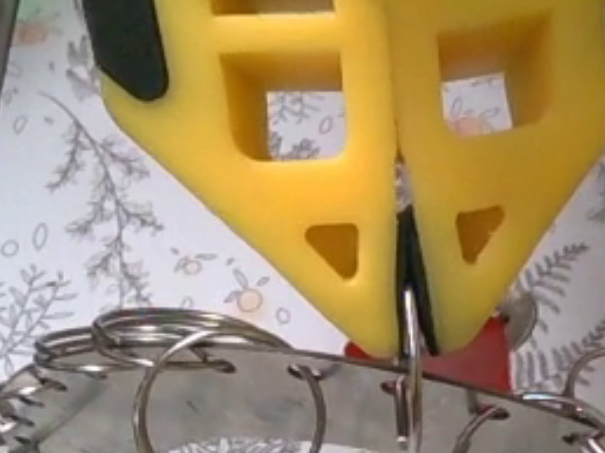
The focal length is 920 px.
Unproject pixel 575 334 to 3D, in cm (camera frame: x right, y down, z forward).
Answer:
(10.2, 4.0, 33.1)

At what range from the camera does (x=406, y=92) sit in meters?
0.08

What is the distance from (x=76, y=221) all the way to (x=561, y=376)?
190 mm

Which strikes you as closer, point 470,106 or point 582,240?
point 582,240

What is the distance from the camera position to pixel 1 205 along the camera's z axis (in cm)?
36.5

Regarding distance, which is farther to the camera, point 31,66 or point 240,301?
point 31,66

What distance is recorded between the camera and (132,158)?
378 mm

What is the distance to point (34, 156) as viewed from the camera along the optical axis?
14.88 inches

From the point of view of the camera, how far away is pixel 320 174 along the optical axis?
86 millimetres

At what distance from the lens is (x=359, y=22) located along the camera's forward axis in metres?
0.08

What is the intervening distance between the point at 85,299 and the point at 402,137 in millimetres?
274

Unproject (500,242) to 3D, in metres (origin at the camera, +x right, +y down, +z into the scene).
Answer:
(0.020, 0.002, 0.089)

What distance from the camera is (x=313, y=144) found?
383 mm

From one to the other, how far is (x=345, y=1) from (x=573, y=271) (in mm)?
288

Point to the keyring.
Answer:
[409,353]

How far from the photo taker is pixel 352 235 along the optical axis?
3.59 inches
